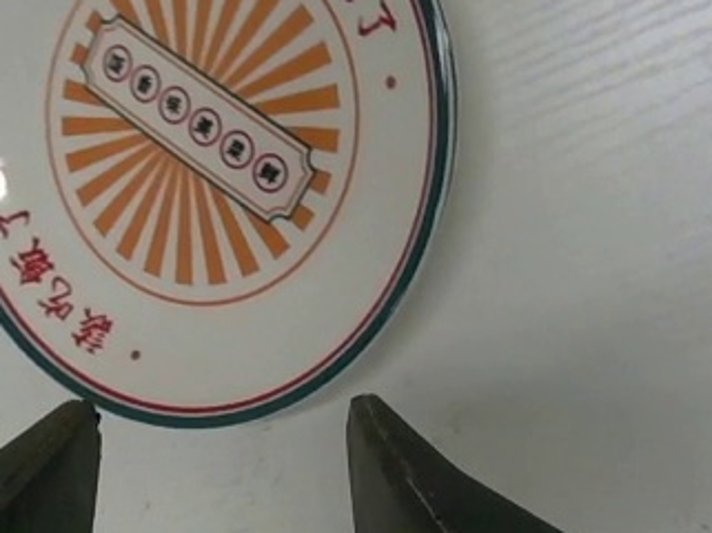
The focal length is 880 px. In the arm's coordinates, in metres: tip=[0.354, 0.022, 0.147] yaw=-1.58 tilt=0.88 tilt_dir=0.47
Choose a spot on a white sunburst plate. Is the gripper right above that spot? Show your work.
White sunburst plate: at (196, 101)
Spot straight below the gripper: (438, 324)
Gap right in the image: about -0.068 m
Gap up in the image: about 0.065 m
Image right, in the arm's axes = (cos(yaw), sin(yaw)) = (cos(-1.58), sin(-1.58)) = (-0.009, -1.000)
Image up, in the arm's axes = (-sin(yaw), cos(yaw)) = (1.000, -0.009)
Move = gap right * image right + gap up * image up = -0.068 * (-0.009, -1.000) + 0.065 * (1.000, -0.009) = (0.066, 0.067) m
Target = tip + move = (0.354, 0.022) + (0.066, 0.067) = (0.420, 0.089) m
Distance to move = sqrt(0.066^2 + 0.067^2) = 0.094 m
Lined up (within 0.02 m)? 0.094 >= 0.02, so no
